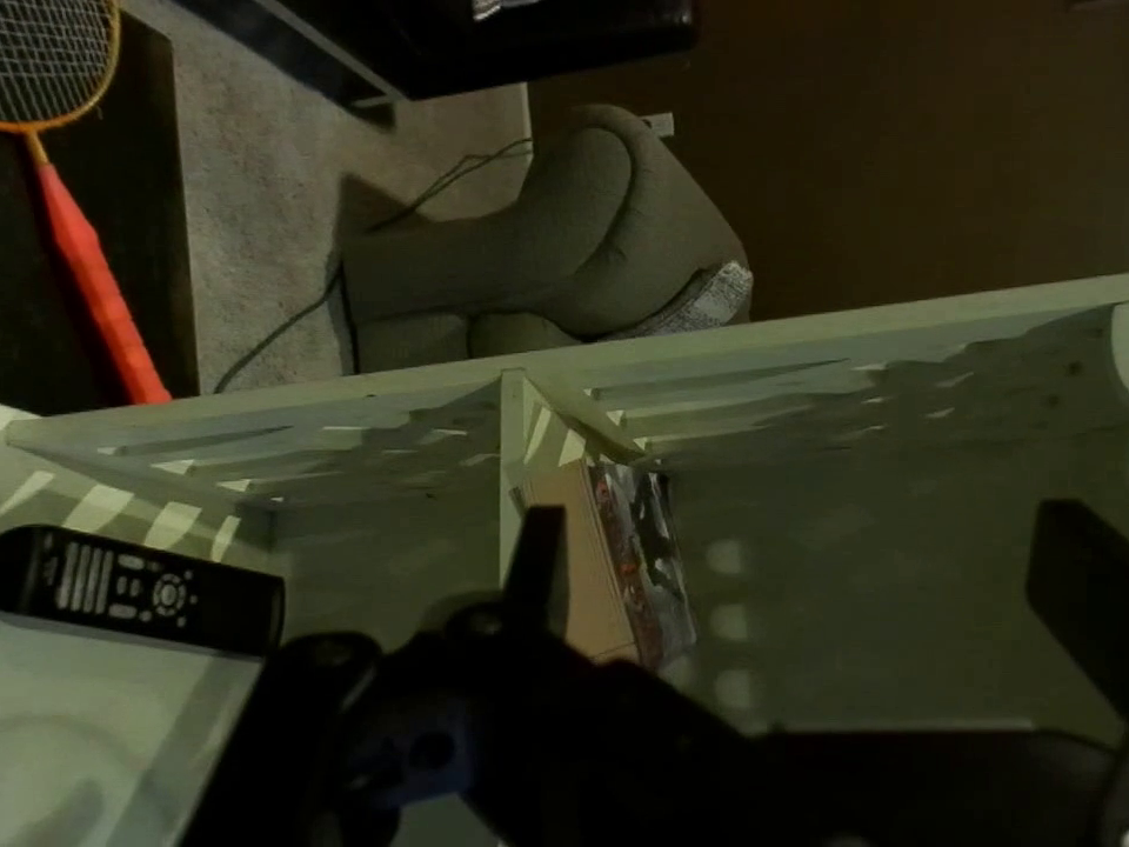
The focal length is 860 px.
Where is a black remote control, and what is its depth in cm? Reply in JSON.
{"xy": [57, 574], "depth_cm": 47.4}
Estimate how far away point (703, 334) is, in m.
0.388
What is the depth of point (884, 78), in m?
2.487
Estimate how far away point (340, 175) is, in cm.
172.9
